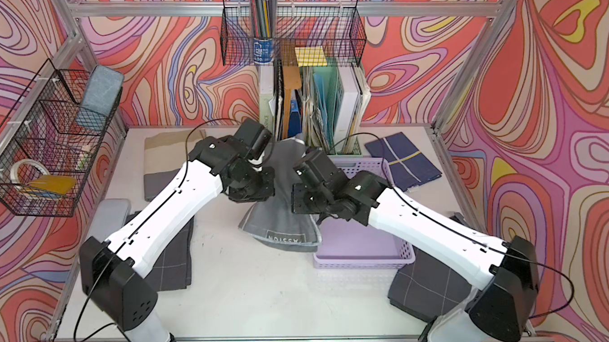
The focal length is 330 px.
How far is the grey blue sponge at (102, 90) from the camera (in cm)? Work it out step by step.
Edges: (95, 111), (110, 68)
Actual size ≈ 11.5 cm
Size in the image = √((110 - 95)² + (111 - 68)²) = 46 px
Distance from the camera = focal length × actual size / size in the image = 330 × 11.5 / 46 = 82.5 cm
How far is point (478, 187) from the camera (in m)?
1.051
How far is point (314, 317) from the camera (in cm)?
81.9
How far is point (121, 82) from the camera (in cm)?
83.2
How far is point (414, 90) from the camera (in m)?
1.163
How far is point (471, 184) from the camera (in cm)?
108.6
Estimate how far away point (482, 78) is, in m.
1.024
